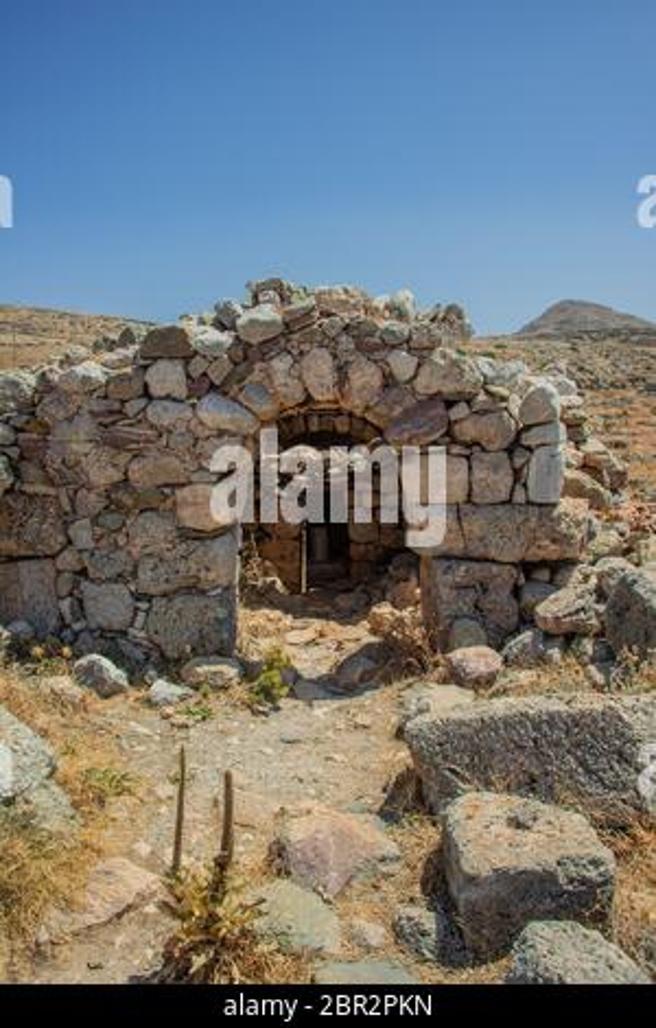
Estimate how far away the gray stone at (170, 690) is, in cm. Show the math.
Endpoints: (150, 685), (190, 697)
Real size ≈ 30.5 cm
Size in the image = sqrt((190 - 150)^2 + (697 - 685)^2) = 42 px
Focal length ≈ 840 px
Distance = focal length * real size / size in the image = 840 * 30.5 / 42 = 610.0 cm
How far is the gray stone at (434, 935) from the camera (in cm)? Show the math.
Endpoints: (394, 935), (460, 935)
Real size ≈ 27.0 cm
Size in the image = 460 - 394 = 66 px
Distance = focal length * real size / size in the image = 840 * 27.0 / 66 = 343.6 cm
